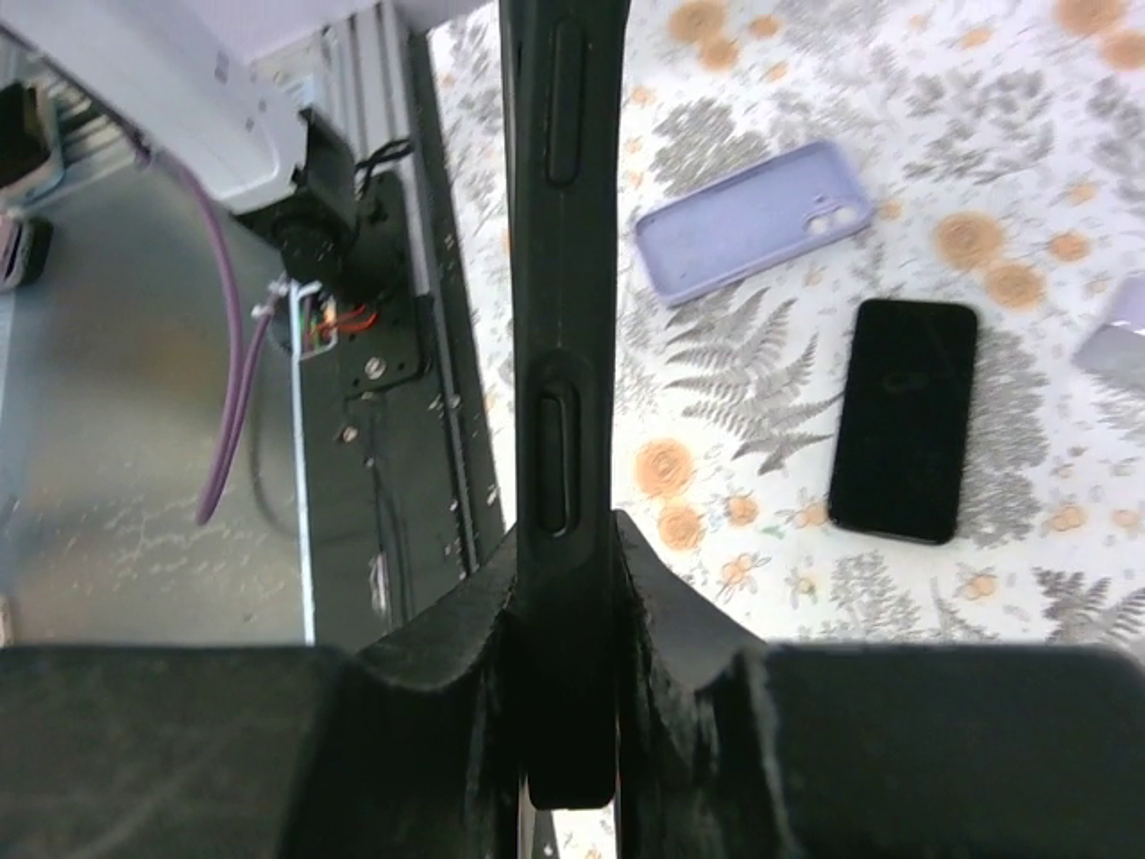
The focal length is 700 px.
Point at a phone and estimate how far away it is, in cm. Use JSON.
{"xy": [904, 425], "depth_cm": 41.0}
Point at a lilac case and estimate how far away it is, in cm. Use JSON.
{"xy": [793, 204], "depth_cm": 47.7}
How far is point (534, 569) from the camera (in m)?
0.09
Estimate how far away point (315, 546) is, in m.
0.52
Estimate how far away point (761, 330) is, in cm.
46.2
